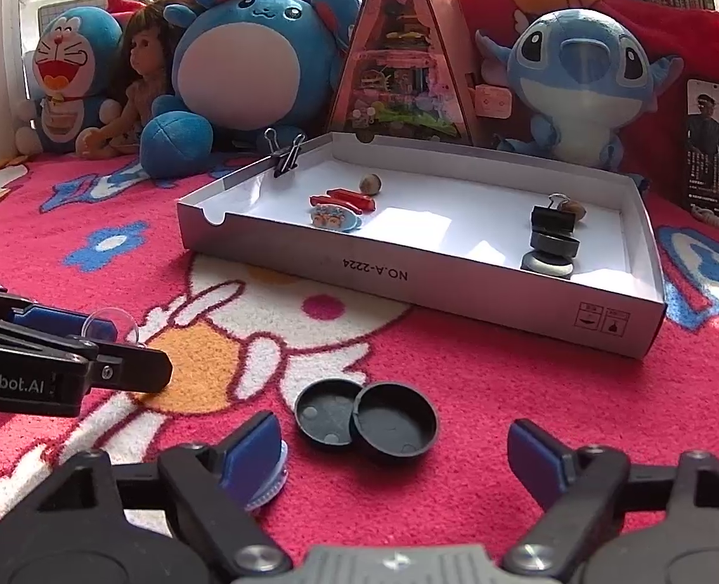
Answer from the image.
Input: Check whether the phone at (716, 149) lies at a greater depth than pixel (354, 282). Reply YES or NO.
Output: YES
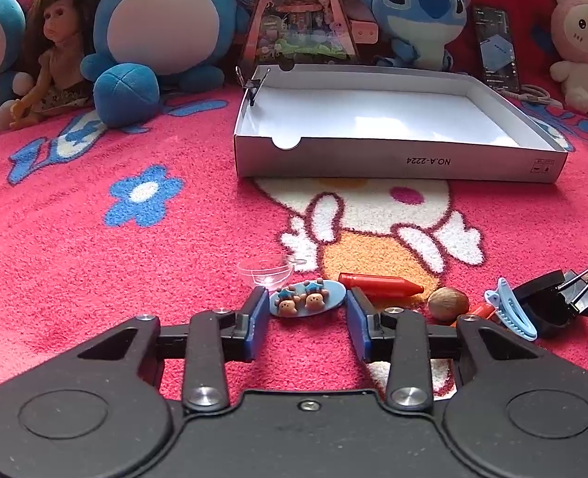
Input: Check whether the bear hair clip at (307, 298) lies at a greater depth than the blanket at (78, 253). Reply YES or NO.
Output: NO
